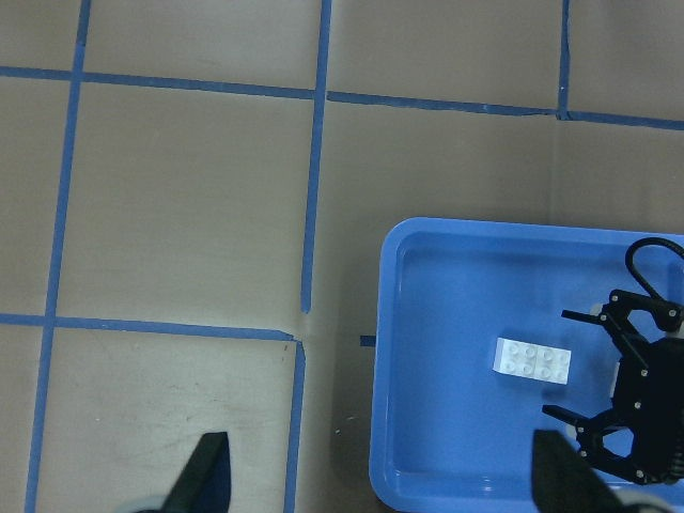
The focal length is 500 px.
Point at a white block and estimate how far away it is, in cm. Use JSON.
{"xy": [518, 358], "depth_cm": 46.6}
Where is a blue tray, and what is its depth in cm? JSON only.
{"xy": [466, 283], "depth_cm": 48.7}
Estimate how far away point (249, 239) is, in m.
0.484
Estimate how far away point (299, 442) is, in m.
0.472
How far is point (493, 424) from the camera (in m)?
0.479
